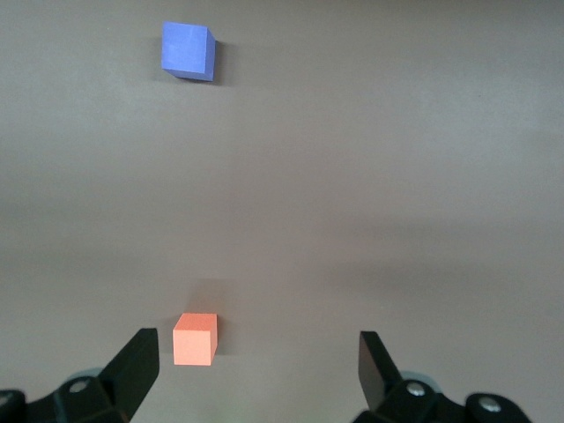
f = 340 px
Best lateral move for the gripper to line up with the small matte sky-blue cube @ (189, 44): left.
The sideways direction that takes the gripper toward the orange block @ (195, 332) is left.
Sliding the orange block @ (195, 332) over to the small matte sky-blue cube @ (189, 44) would move it in the image in this vertical direction: up.
